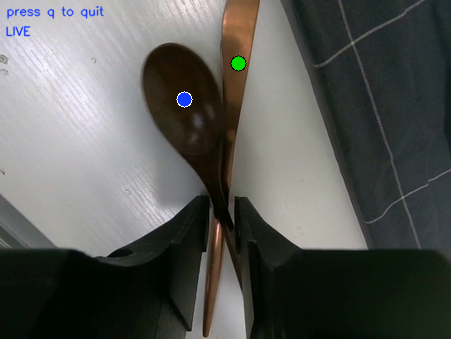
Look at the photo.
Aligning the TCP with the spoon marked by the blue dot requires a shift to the left.
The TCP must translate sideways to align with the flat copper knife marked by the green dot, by 0.9cm to the right.
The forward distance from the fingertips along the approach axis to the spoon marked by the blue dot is 1.8cm.
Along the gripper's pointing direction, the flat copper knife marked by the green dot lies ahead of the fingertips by 3.2cm.
